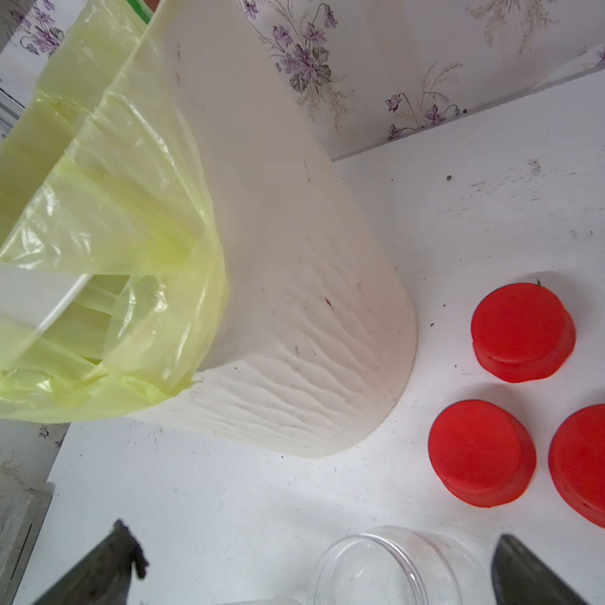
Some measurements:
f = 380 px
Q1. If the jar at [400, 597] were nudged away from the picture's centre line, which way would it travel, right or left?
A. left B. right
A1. B

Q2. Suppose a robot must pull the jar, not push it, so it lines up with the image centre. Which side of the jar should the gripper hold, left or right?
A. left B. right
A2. A

